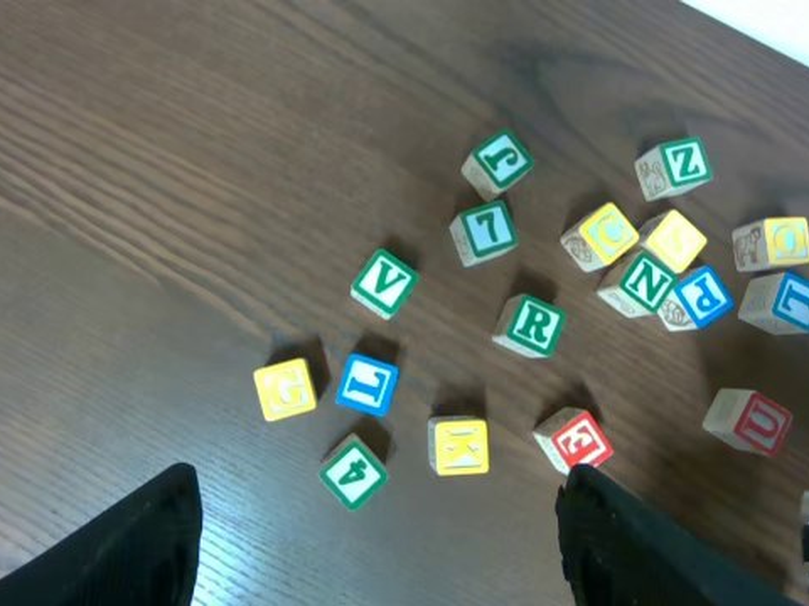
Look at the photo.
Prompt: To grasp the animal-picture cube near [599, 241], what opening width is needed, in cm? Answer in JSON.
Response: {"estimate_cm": 4.0}

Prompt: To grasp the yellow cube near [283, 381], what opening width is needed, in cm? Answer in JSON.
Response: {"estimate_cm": 3.2}

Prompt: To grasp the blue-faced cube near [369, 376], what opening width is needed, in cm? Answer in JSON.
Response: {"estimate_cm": 3.0}

